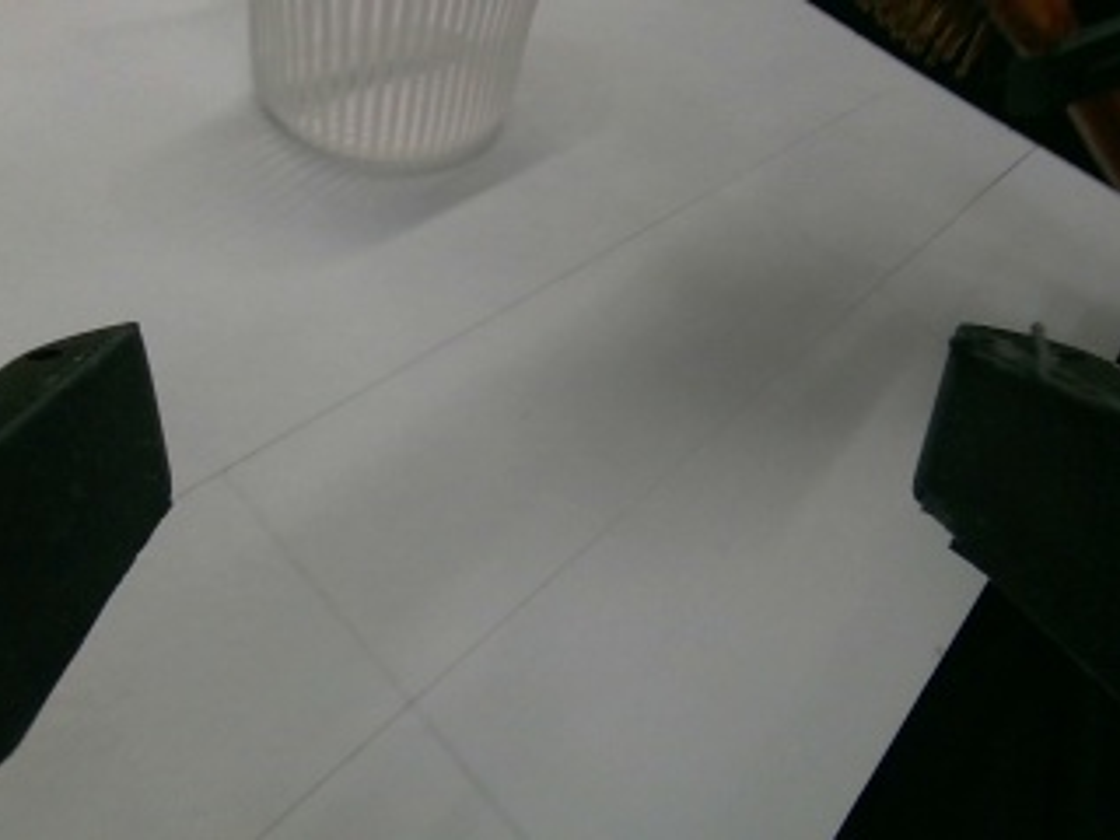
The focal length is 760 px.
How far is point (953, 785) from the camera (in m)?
0.248
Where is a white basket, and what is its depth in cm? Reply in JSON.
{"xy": [386, 75], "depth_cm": 30.1}
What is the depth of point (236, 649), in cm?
20.8
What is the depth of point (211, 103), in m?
0.342
